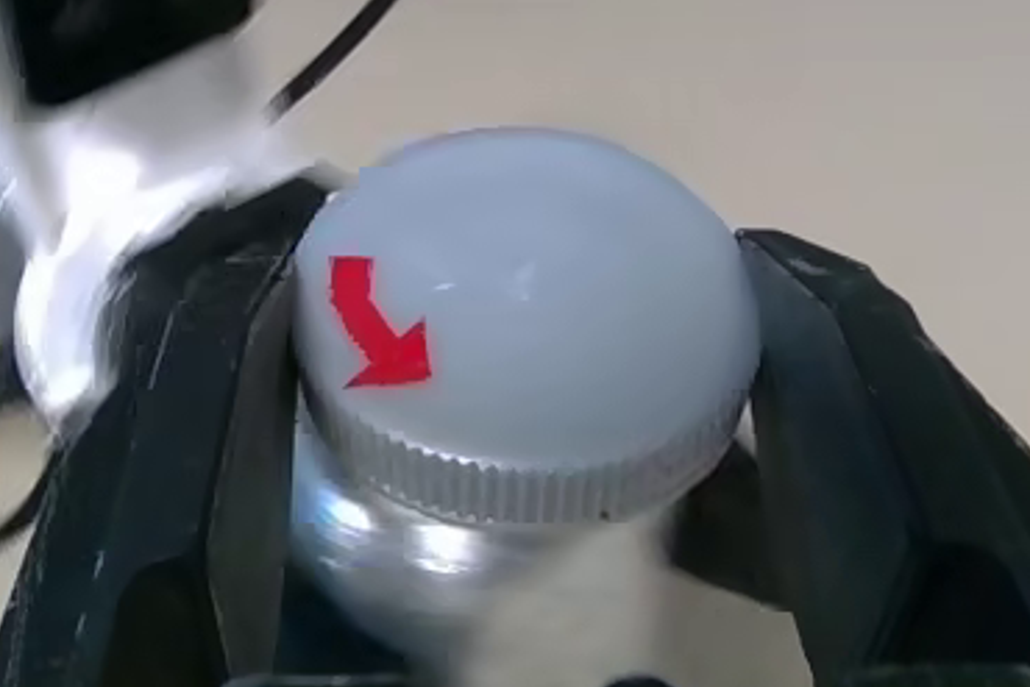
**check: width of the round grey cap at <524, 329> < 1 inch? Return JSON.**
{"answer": false}

